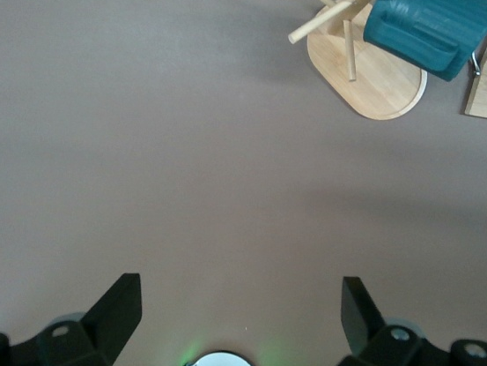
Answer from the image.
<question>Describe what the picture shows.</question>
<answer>Two black gripper fingers reach in from the bottom over a plain grey surface, with a teal mug and a light wooden stand with pegs at the top right.</answer>
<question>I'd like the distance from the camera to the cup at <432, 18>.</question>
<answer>Around 11.5 inches.</answer>
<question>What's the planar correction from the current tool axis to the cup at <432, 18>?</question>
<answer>Right 6.2 inches, up 7.0 inches.</answer>
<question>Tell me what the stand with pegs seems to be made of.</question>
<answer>Light-coloured wood</answer>
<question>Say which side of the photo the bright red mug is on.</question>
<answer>The mug is teal rather than red, and it is at the top right.</answer>
